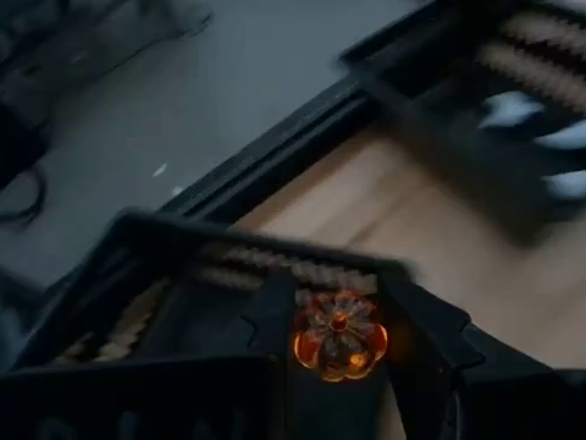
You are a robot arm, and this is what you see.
Q: How much further away from here is the spot at pixel (28, 252) than the small orange trinket at (338, 335)?
A) 94.3 centimetres
B) 233.1 centimetres
C) 148.3 centimetres
A: C) 148.3 centimetres
Q: Is the spot at pixel (65, 48) nearer the camera than the spot at pixel (94, 159) is?
A) No
B) Yes
A: A) No
Q: In this picture, how far from the camera is the black bin at (172, 287)?
A) 23.0 centimetres
B) 61.6 centimetres
C) 14.0 centimetres
D) 37.6 centimetres
A: A) 23.0 centimetres
Q: Please compute the straight-line distance between the spot at pixel (94, 159) and the black bin at (172, 287).
A) 180.5 centimetres
B) 349.3 centimetres
A: A) 180.5 centimetres
Q: Could you work out the distance between the spot at pixel (225, 221) and the small orange trinket at (338, 335)?
A) 16.3 centimetres
B) 9.3 centimetres
A: A) 16.3 centimetres
Q: In this picture, how far from the camera is the spot at pixel (419, 198)?
A) 44.4 centimetres
B) 89.1 centimetres
C) 22.1 centimetres
D) 11.0 centimetres
A: C) 22.1 centimetres
